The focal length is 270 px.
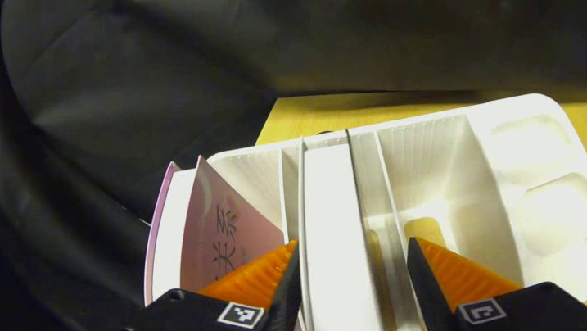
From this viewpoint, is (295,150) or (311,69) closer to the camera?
(295,150)

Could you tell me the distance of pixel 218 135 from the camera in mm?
533

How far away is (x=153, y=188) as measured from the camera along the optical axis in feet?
1.70

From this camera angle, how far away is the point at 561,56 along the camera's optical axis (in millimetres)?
195

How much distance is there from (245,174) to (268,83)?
263mm

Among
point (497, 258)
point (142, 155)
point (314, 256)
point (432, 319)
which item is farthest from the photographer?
point (142, 155)

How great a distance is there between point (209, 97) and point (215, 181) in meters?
0.34

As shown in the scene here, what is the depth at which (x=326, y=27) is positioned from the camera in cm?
27.5

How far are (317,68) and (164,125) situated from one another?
0.31m

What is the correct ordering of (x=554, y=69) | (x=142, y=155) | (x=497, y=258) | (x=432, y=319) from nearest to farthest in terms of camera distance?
(x=432, y=319) → (x=497, y=258) → (x=554, y=69) → (x=142, y=155)

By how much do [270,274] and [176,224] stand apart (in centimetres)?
6.2

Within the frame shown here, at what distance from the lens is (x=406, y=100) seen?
1.371 feet

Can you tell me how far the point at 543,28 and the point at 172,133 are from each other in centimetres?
64.2

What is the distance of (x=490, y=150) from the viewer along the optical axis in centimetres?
16.1

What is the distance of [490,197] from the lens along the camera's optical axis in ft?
0.55

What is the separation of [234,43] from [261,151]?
0.770 feet

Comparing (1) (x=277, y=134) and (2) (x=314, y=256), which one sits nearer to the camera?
(2) (x=314, y=256)

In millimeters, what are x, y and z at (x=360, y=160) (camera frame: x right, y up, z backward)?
(61, 4, -233)

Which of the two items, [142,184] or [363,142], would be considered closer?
[363,142]

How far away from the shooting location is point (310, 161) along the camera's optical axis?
17.0 cm

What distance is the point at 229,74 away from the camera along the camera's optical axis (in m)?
0.44

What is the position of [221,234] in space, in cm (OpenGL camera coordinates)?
(-5.0, -5.3, -16.6)

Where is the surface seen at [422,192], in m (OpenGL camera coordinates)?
(0.149, -0.041, -0.283)
